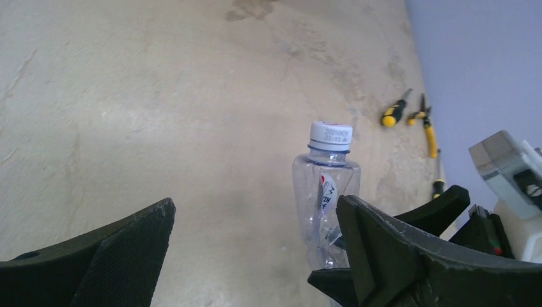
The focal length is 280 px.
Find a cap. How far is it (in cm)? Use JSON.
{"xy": [330, 133], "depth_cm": 20.5}
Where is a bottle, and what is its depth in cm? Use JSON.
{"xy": [326, 174], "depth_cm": 20.6}
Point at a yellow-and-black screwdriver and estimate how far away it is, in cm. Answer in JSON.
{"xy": [392, 115], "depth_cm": 48.2}
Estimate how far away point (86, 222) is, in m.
0.19
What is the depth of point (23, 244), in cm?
17.1
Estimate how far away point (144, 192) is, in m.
0.22
